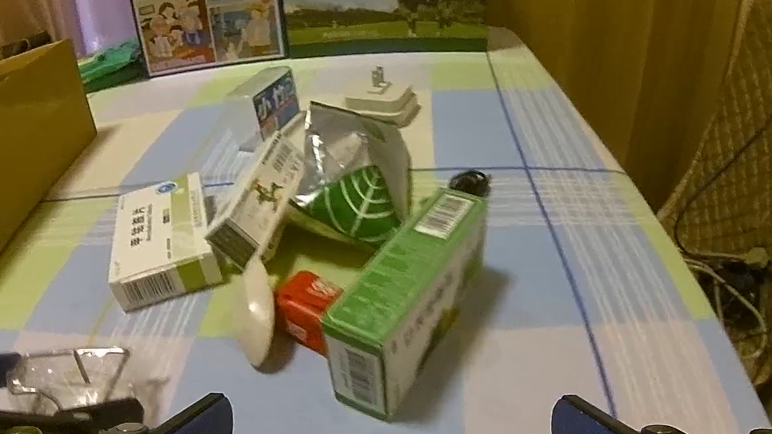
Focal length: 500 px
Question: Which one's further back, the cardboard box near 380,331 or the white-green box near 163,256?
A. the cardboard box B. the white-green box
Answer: B

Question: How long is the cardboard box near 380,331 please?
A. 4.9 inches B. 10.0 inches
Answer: A

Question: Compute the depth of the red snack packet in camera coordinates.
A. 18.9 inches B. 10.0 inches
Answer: B

